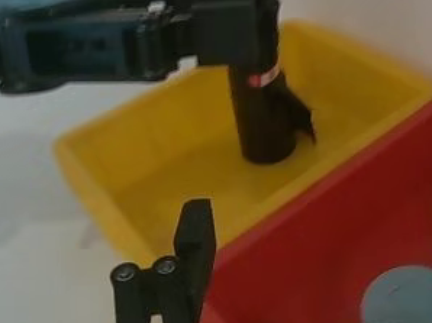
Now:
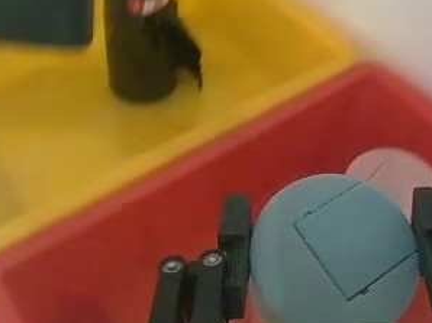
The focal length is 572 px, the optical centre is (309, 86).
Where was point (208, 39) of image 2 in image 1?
[315, 103]
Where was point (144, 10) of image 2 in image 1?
[261, 85]
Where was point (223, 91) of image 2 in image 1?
[335, 142]
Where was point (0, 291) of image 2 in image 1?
hidden
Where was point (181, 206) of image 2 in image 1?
[316, 227]
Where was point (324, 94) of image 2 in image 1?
[415, 122]
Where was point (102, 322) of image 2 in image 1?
out of view
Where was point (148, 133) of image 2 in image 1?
[280, 185]
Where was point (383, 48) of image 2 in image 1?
out of view
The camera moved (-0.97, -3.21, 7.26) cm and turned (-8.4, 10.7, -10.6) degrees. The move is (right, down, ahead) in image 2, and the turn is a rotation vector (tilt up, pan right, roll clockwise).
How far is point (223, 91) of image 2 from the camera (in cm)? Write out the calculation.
Same point in image 1: (335, 142)
Lens distortion: small
Without the rotation = (335, 142) rotated by (8.4, -10.7, 10.6) degrees = (225, 52)
Disparity in y = 52 - 91 = -39 px
Pixels from centre = 52 - 86 = -34 px
Depth = (focal length · move down - pixels from centre · move ahead) / disparity = (572 · (-3.21) - (-34) · 7.26) / (-39) = (-1836.12 - (-246.84)) / (-39) = -1589.28 / (-39) = 40.8 cm
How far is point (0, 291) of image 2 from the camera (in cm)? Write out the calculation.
Same point in image 1: hidden, so can't triangulate
Depth by eye ≈ 22.4 cm
